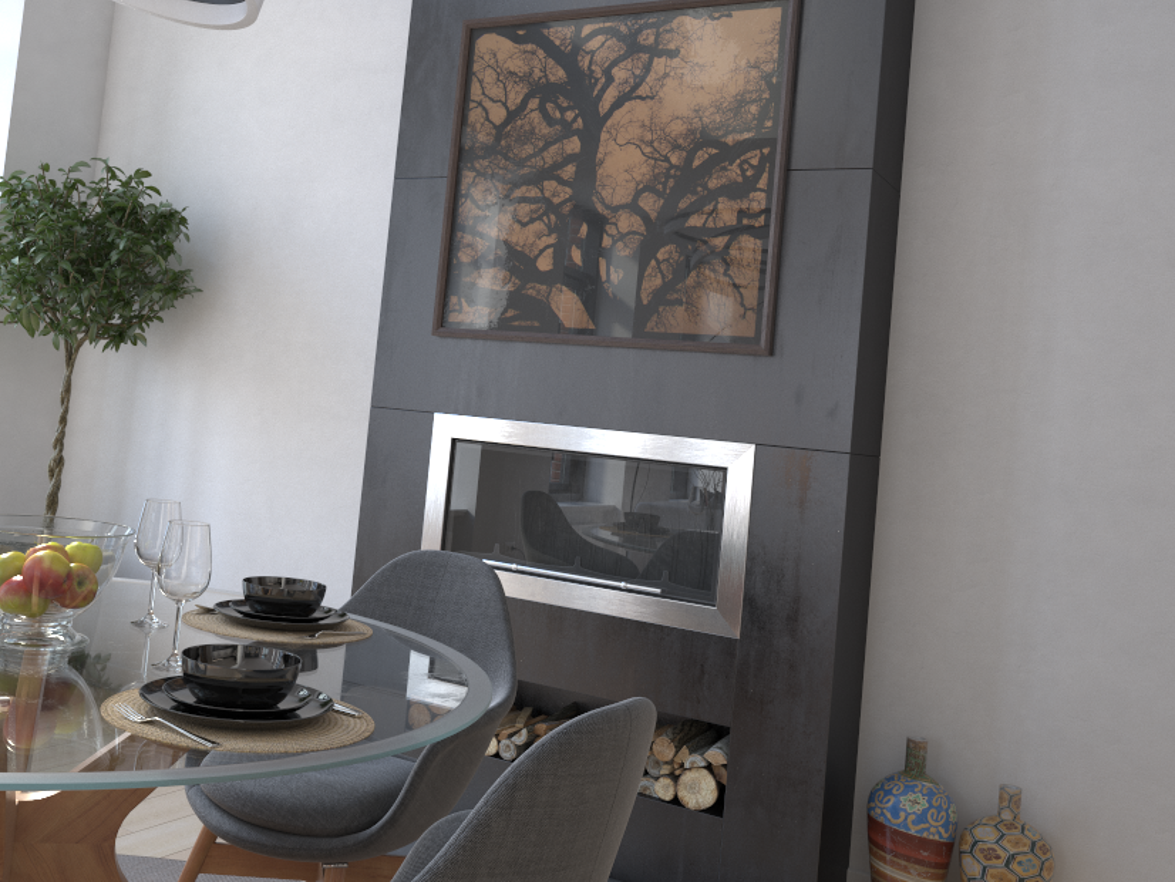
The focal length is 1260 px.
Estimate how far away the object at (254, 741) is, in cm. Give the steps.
Endpoints: (107, 720), (374, 726)
Actual size: about 35.7 cm
Size in the image = sqrt((374 - 107)^2 + (726 - 720)^2) = 267 px
Depth = focal length * actual size / size in the image = 1260 * 35.7 / 267 = 168.5 cm
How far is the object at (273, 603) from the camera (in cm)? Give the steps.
Endpoints: (216, 603), (347, 614)
Actual size: about 24.9 cm
Size in the image = sqrt((347 - 216)^2 + (614 - 603)^2) = 131 px
Depth = focal length * actual size / size in the image = 1260 * 24.9 / 131 = 239.5 cm
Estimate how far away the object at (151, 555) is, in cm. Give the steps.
Endpoints: (163, 500), (144, 630)
Actual size: about 23.6 cm
Size in the image = sqrt((163 - 144)^2 + (630 - 500)^2) = 131 px
Depth = focal length * actual size / size in the image = 1260 * 23.6 / 131 = 227.0 cm
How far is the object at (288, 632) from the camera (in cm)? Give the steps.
Endpoints: (183, 620), (372, 632)
Actual size: about 35.7 cm
Size in the image = sqrt((372 - 183)^2 + (632 - 620)^2) = 189 px
Depth = focal length * actual size / size in the image = 1260 * 35.7 / 189 = 238.0 cm
